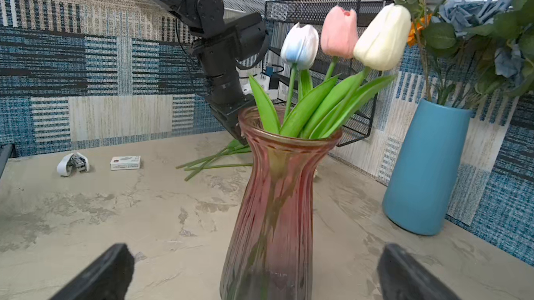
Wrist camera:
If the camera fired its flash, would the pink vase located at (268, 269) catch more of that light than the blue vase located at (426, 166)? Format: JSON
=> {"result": "yes"}
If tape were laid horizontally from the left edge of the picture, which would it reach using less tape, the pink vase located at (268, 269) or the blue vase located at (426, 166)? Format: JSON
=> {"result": "the pink vase"}
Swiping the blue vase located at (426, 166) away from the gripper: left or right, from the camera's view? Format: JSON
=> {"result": "right"}
